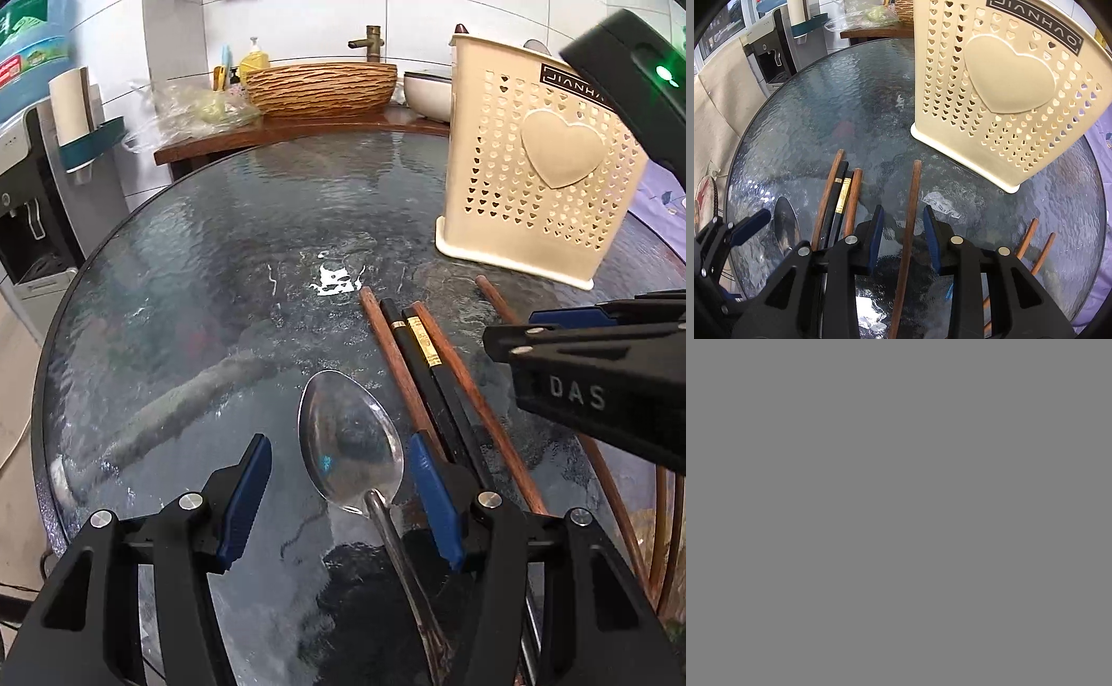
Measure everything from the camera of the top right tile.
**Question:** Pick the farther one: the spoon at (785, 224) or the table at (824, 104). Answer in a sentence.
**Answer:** Between the spoon at (785, 224) and the table at (824, 104), the greater distance from the camera belongs to the table.

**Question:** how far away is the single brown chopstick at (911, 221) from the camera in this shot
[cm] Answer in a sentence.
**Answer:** The range from the camera to the single brown chopstick at (911, 221) is 12.8 centimeters.

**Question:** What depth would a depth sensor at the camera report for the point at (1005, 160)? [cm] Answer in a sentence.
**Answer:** The z-distance from the camera to the point at (1005, 160) is 11.6 centimeters.

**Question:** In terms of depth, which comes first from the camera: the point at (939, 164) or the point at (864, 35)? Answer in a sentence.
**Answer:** Of the two, the point at (939, 164) and the point at (864, 35), the one nearest the camera is the point at (939, 164).

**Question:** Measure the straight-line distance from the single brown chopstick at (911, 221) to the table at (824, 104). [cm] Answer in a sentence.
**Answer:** The Euclidean distance from the single brown chopstick at (911, 221) to the table at (824, 104) measures 20.2 centimeters.

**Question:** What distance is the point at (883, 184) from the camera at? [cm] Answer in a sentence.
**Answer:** Seen from the camera, the point at (883, 184) lies at a depth of 14.5 centimeters.

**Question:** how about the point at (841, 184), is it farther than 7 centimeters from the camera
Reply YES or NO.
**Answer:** YES

